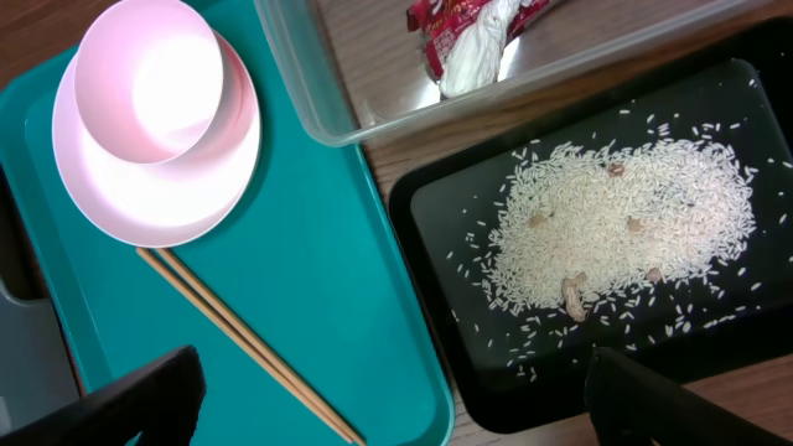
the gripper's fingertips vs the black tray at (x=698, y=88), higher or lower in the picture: lower
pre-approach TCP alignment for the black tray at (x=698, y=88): right by 8.1 inches; up by 1.6 inches
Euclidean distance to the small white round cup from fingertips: 13.8 inches
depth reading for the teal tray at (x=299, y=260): 12.7 inches
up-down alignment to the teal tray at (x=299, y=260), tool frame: down by 3.6 inches
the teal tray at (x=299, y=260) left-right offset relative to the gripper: left by 3.0 inches
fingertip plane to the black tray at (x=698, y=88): 8.4 inches
